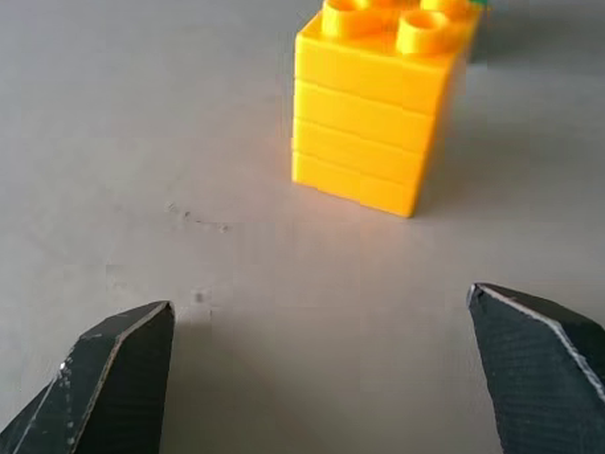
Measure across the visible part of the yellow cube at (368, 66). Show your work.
Actual size ~ 3.3 cm
Edge pixels: (296, 42), (445, 93)
Size in pixels = sqrt((445 - 296)**2 + (93 - 42)**2) = 157 px
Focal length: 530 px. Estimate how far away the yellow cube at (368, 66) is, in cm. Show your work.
Depth = focal length * actual size / size in pixels = 530 * 3.3 / 157 = 11.1 cm
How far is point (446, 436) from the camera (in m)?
0.09
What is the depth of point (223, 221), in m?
0.13
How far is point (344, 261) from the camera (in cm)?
11.9
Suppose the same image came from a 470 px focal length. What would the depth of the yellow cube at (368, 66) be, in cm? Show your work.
Depth = focal length * actual size / size in pixels = 470 * 3.3 / 157 = 9.9 cm
